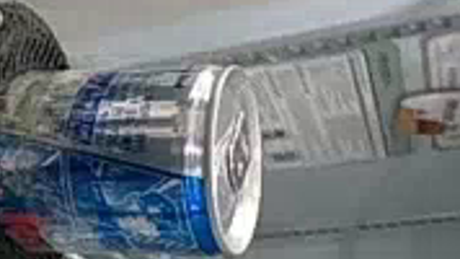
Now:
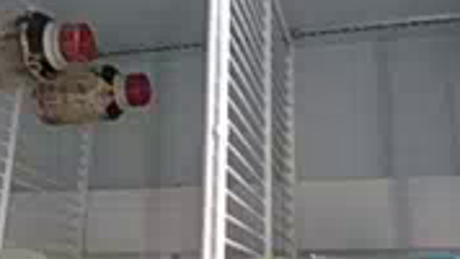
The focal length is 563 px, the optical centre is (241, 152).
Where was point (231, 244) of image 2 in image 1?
out of view
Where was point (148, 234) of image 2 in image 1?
out of view
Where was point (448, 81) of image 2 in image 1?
out of view
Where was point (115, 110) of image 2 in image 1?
out of view
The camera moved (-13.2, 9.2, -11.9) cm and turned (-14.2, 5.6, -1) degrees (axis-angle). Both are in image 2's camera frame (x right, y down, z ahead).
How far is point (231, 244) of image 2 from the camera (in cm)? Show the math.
Match in image 1: out of view, so can't triangulate
Depth ≈ 40.0 cm
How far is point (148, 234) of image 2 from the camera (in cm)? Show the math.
Match in image 1: out of view, so can't triangulate
Depth ≈ 72.2 cm
